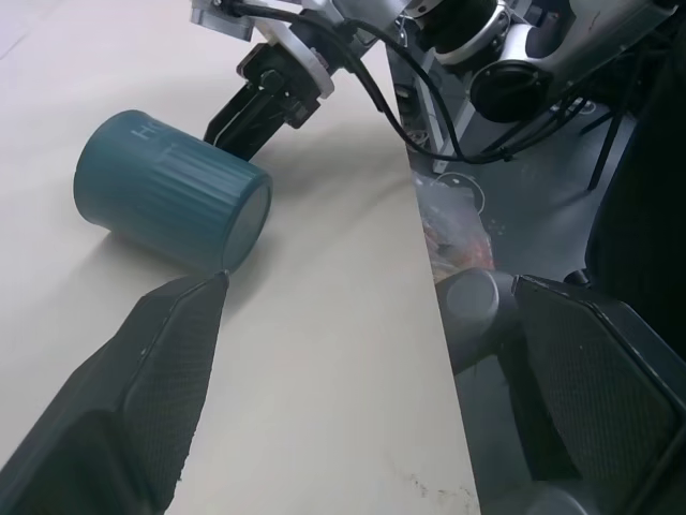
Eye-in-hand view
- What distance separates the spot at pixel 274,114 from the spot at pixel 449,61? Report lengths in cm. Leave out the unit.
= 16
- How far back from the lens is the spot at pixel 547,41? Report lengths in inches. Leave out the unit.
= 13
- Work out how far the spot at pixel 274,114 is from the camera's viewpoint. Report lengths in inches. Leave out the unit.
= 11
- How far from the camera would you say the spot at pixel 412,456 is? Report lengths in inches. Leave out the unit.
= 8
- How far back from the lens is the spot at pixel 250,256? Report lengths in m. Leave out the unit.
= 0.28
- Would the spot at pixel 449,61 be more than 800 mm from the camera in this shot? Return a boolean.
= False
